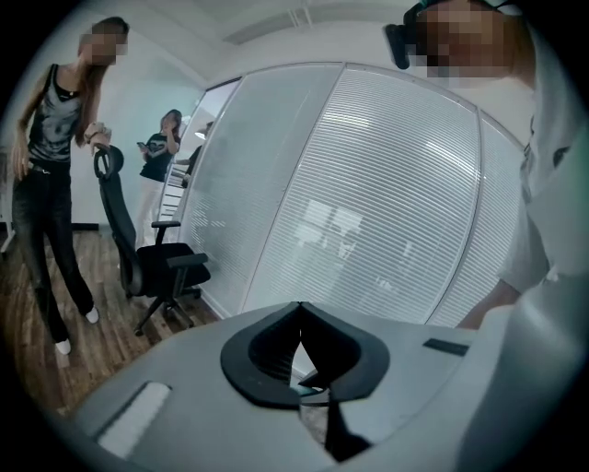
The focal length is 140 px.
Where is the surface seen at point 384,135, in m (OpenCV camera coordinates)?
(0.518, -0.583, 0.628)

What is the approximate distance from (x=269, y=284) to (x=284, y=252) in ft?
0.828

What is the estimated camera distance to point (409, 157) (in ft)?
1.915

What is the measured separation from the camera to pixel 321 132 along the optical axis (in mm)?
761

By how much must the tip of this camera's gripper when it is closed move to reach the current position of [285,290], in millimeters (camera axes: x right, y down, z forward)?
(-70, 302, 732)

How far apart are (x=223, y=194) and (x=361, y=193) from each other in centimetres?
103.5

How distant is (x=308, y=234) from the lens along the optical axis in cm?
79.1

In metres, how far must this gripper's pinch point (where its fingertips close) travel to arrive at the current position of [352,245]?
0.662

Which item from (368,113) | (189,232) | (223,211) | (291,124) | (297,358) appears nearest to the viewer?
(368,113)

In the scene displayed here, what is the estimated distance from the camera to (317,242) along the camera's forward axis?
771 mm

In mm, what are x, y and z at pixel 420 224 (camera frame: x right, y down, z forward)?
(644, -53, 577)

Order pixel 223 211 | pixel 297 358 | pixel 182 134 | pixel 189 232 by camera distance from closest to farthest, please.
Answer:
pixel 297 358
pixel 223 211
pixel 189 232
pixel 182 134

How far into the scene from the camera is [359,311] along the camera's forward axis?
0.677 meters

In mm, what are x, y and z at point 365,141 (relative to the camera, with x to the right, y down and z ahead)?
(408, -542, 669)

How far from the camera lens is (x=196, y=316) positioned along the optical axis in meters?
0.955

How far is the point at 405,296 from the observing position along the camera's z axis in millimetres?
590

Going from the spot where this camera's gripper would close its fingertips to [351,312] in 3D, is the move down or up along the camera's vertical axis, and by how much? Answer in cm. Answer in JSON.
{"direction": "down", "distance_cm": 37.9}

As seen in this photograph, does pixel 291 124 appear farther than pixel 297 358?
Yes

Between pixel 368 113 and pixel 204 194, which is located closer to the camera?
pixel 368 113

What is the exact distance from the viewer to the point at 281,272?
2.803 ft

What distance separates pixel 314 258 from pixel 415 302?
62.4 cm

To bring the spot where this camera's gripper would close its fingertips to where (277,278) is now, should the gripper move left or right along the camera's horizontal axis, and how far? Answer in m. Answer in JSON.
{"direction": "left", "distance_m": 0.124}

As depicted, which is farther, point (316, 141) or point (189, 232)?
point (189, 232)

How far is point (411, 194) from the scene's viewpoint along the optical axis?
1.939 feet

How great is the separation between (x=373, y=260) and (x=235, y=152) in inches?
50.80

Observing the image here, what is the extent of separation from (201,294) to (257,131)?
159.6 cm

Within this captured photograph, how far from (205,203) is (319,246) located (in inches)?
43.88
